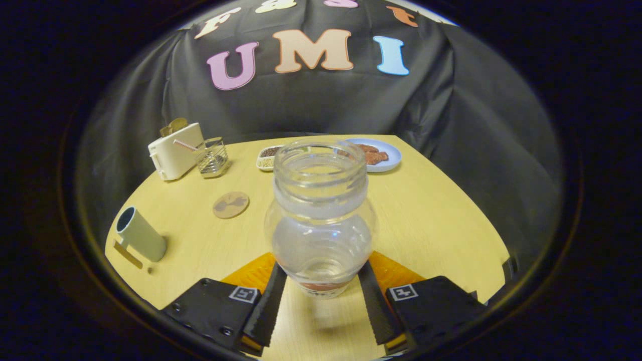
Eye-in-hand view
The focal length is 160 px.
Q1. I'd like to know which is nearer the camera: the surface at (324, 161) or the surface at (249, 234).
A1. The surface at (324, 161).

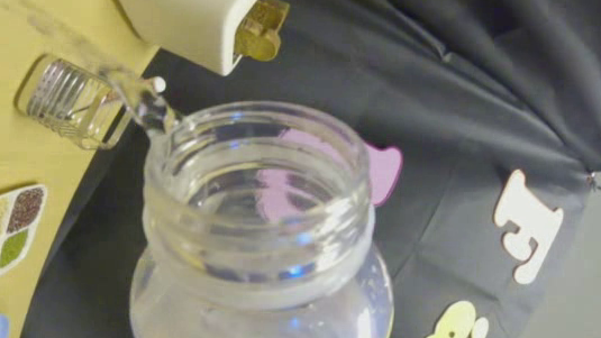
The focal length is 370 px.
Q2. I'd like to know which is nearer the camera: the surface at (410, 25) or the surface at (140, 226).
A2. The surface at (140, 226).

